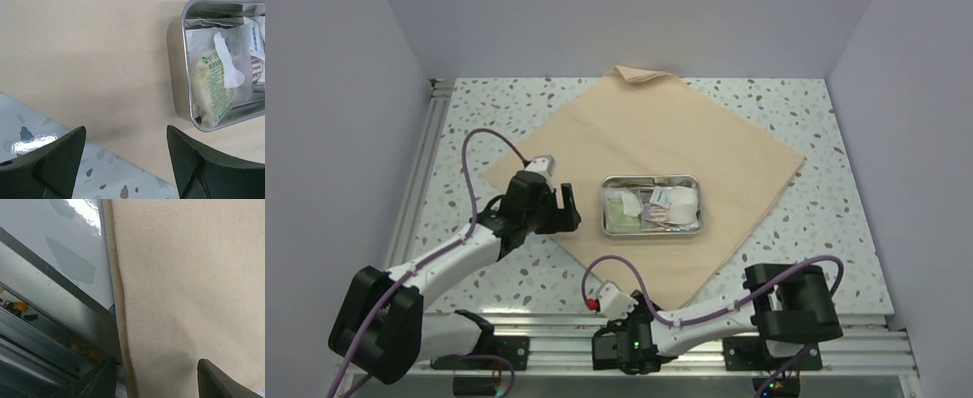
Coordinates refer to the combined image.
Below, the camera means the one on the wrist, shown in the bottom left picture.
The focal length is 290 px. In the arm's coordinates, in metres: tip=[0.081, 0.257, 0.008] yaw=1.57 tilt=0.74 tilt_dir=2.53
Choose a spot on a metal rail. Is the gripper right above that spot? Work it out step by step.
Metal rail: at (9, 336)
Spot straight below the gripper: (156, 366)
Gap right in the picture ≈ -0.065 m
Gap up in the picture ≈ 0.026 m
Picture right, in the arm's axes = (cos(yaw), sin(yaw)) = (cos(1.57), sin(1.57)) = (0.001, 1.000)
Picture up, in the arm's axes = (-sin(yaw), cos(yaw)) = (-1.000, 0.001)
Move = gap right × picture right + gap up × picture up = -0.065 × (0.001, 1.000) + 0.026 × (-1.000, 0.001) = (-0.026, -0.065) m
Target = tip + move = (0.081, 0.257) + (-0.026, -0.065) = (0.055, 0.192) m
Distance to move = √((-0.026)² + (-0.065)²) = 0.070 m
Lined up (within 0.02 m)? 0.070 ≥ 0.02, so no
